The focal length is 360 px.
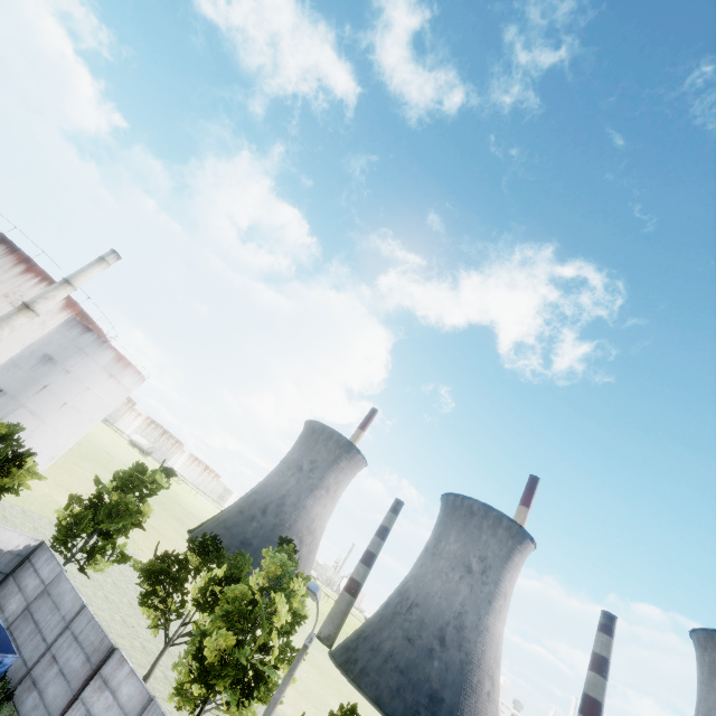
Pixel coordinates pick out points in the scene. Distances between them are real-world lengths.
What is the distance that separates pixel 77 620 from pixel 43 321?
74.8 meters

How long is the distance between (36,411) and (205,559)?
37002 millimetres

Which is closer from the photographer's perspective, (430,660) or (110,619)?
(110,619)

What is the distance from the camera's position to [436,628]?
234 ft

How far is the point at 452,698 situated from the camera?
63.4 metres

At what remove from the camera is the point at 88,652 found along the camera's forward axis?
15.5 metres

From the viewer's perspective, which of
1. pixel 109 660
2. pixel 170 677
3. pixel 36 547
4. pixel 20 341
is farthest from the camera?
pixel 20 341

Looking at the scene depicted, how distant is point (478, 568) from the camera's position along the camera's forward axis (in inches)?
3100

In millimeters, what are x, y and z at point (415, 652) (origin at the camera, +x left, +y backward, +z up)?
(-10974, -68188, -56148)

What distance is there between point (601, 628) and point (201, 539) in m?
92.9

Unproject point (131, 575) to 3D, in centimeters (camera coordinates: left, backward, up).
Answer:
(2401, -3794, -2306)

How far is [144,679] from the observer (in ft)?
64.1

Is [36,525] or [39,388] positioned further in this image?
[39,388]

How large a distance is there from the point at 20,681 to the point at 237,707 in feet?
31.4

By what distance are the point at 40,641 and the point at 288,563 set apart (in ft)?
37.4

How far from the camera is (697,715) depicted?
65562 mm

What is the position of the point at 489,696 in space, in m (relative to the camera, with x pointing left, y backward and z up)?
(-24.69, -67.25, -63.57)

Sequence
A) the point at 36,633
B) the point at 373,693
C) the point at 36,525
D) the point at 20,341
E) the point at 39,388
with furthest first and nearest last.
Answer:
the point at 20,341 > the point at 373,693 > the point at 39,388 > the point at 36,525 > the point at 36,633

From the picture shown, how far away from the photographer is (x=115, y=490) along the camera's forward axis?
23.1 meters

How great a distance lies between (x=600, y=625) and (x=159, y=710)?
9627 centimetres

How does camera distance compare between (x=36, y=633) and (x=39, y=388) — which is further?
(x=39, y=388)

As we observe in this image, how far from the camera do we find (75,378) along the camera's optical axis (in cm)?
4556

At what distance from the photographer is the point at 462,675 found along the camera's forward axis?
66375 mm
